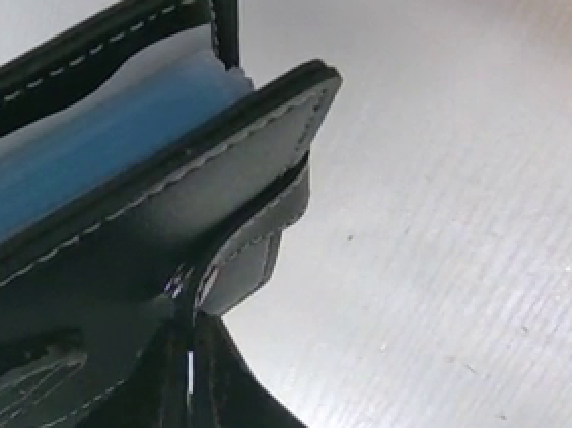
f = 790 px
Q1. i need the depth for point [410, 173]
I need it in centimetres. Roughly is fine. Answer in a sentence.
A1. The camera sees point [410, 173] at a depth of 28 centimetres.

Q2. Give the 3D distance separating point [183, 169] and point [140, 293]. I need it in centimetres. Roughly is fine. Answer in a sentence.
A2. A string stretched from point [183, 169] to point [140, 293] would measure 4 centimetres.

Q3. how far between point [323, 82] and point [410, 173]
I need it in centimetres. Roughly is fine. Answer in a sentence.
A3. From point [323, 82] to point [410, 173] it is 18 centimetres.

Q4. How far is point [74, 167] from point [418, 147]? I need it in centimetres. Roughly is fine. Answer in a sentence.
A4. The real-world distance between point [74, 167] and point [418, 147] is approximately 20 centimetres.

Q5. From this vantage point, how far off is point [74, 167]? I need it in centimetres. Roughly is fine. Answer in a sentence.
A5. Seen from the camera, point [74, 167] lies at a depth of 10 centimetres.

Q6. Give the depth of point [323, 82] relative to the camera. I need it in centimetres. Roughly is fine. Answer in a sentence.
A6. Looking through the camera, point [323, 82] is about 11 centimetres away.

